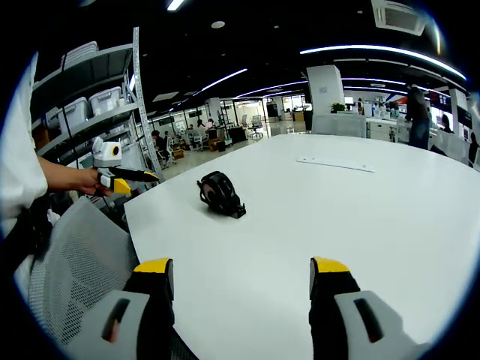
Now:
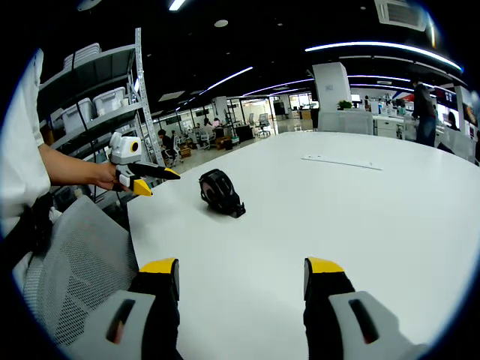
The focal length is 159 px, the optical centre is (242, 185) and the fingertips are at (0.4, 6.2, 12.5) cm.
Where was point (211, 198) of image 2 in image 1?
[211, 199]
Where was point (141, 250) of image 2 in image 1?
[142, 251]
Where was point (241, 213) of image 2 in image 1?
[242, 213]
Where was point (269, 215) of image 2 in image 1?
[269, 216]
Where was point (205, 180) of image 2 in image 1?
[207, 182]
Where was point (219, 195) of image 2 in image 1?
[220, 196]
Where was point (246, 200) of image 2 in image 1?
[246, 201]
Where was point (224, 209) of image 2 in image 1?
[225, 210]
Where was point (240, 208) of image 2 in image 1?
[241, 209]
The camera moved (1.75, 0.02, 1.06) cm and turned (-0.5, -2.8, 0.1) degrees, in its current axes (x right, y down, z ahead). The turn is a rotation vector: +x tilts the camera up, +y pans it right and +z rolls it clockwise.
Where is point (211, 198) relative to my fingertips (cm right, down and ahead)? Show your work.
Match in image 1: (211, 199)
Lens distortion: small
Without the rotation = (211, 199) rotated by (0.5, 2.8, -0.1) degrees = (219, 198)
Disparity in x = 219 - 211 = 8 px, too small to triangulate
Depth ≈ 33.9 cm
Right of the camera ≈ -6.9 cm
Down from the camera ≈ 2.8 cm
From the fingertips = (right, down, depth) - fingertips = (-6.9, 2.8, 33.9) - (0.4, 6.2, 12.5) = (-7.3, -3.4, 21.4) cm
Between the fingers? no
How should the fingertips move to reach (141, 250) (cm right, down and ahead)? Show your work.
Match in image 1: (142, 251)
Lens distortion: too large to triangulate
Depth ≈ 25.7 cm
Right of the camera ≈ -20.7 cm
Down from the camera ≈ 13.4 cm
From the fingertips = (right, down, depth) - fingertips = (-20.7, 13.4, 25.7) - (0.4, 6.2, 12.5) = (-21.1, 7.2, 13.2) cm
Between the fingers? no
